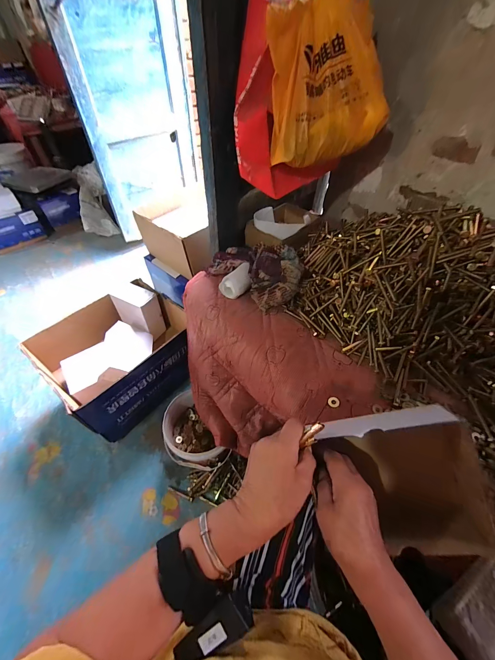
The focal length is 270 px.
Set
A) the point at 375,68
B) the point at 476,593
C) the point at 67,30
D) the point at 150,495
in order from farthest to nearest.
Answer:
1. the point at 67,30
2. the point at 150,495
3. the point at 375,68
4. the point at 476,593

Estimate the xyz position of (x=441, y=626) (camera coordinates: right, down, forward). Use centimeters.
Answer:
(25.0, 38.2, 34.4)

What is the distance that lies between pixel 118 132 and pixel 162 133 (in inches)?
9.18

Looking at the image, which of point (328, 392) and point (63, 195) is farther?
point (63, 195)

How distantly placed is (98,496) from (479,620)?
909 mm

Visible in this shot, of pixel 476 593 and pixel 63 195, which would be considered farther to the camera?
pixel 63 195

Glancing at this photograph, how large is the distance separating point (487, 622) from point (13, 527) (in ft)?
3.523

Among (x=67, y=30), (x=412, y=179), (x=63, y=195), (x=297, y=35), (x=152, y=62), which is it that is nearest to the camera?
(x=297, y=35)

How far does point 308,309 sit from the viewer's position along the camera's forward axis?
0.618m

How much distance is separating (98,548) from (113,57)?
1795 mm

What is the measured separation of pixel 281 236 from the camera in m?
0.697

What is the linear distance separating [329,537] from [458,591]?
0.231 meters

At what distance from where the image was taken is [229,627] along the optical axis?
0.776 feet

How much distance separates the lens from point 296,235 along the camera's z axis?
71.1cm

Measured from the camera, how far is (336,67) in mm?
497

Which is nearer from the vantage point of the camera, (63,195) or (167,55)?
(167,55)

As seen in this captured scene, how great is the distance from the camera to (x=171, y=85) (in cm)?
130.5

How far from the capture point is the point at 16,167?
5.981ft

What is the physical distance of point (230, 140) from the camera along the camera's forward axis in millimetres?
557

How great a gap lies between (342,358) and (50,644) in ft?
1.720

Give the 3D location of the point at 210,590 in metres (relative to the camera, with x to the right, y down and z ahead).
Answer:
(-0.034, 0.244, 0.250)

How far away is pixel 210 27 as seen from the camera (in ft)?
1.417

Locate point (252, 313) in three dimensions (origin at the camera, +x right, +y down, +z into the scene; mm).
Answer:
(11, -37, 617)
